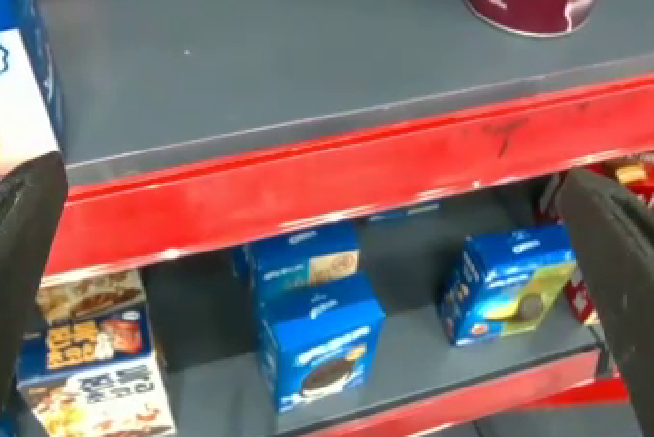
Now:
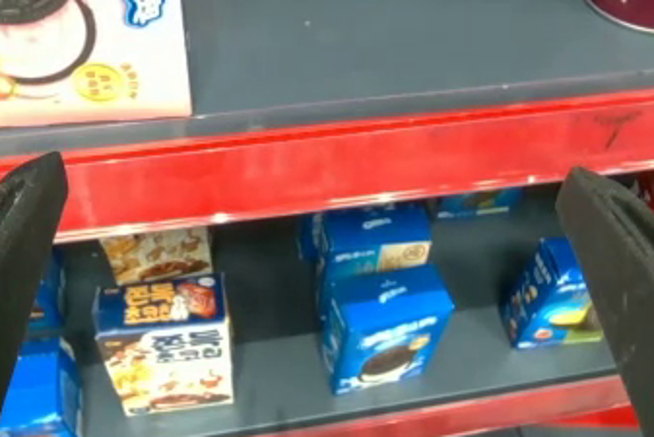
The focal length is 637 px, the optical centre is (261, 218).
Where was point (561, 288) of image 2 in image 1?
[491, 284]
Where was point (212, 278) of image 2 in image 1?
[136, 311]
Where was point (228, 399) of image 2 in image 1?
[169, 429]
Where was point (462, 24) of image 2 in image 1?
[344, 43]
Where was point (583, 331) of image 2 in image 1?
[517, 322]
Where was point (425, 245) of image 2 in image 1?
[354, 254]
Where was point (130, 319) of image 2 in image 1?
[53, 363]
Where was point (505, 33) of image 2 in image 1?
[388, 49]
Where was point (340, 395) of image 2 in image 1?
[284, 413]
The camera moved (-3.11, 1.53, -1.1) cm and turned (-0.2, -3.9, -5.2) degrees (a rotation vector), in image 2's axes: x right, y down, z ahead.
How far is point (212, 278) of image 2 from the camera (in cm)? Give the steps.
Same point in image 1: (136, 311)
Lens distortion: small
Without the rotation = (136, 311) rotated by (0.2, 3.9, 5.2) degrees = (173, 298)
Disparity in x = 173 − 212 = -39 px
Pixels from centre = 173 − 261 = -88 px
Depth = (focal length × move right − pixels from centre × move ahead) ÷ disparity = (637 × (-3.11) − (-88) × (-1.1)) ÷ (-39) = (-1981.07 − 96.8) ÷ (-39) = -2077.87 ÷ (-39) = 53.3 cm
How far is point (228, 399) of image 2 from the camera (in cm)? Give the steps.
Same point in image 1: (169, 429)
Lens distortion: small
Without the rotation = (169, 429) rotated by (0.2, 3.9, 5.2) degrees = (195, 418)
Disparity in x = 195 − 228 = -33 px
Pixels from centre = 195 − 261 = -66 px
Depth = (focal length × move right − pixels from centre × move ahead) ÷ disparity = (637 × (-3.11) − (-66) × (-1.1)) ÷ (-33) = (-1981.07 − 72.6) ÷ (-33) = -2053.67 ÷ (-33) = 62.2 cm
